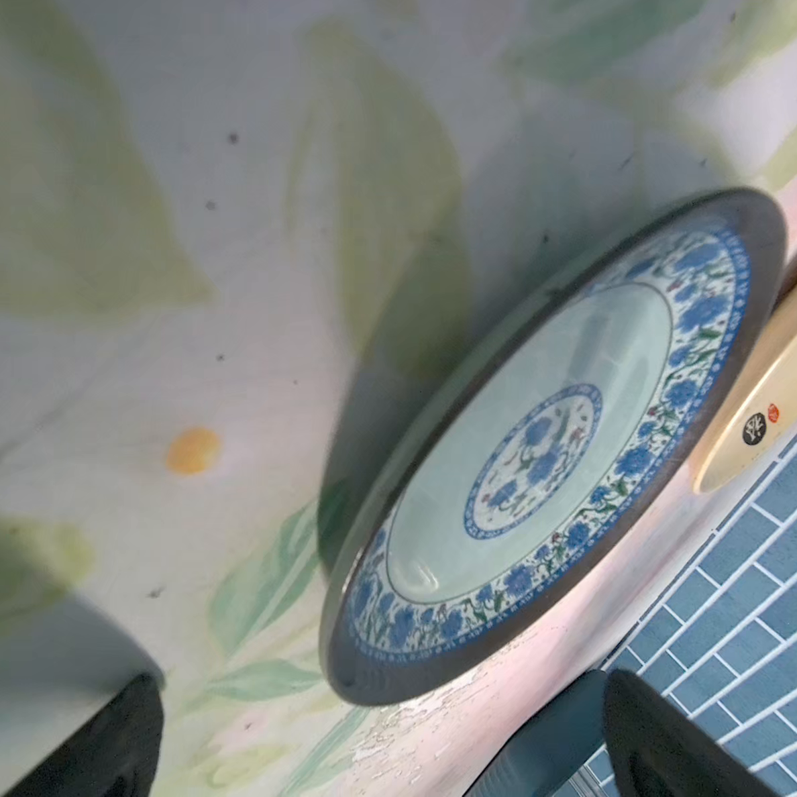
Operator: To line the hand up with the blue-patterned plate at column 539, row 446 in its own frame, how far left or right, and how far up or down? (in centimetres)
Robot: right by 5 centimetres / up by 2 centimetres
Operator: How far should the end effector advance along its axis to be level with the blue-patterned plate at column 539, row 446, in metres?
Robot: 0.05 metres
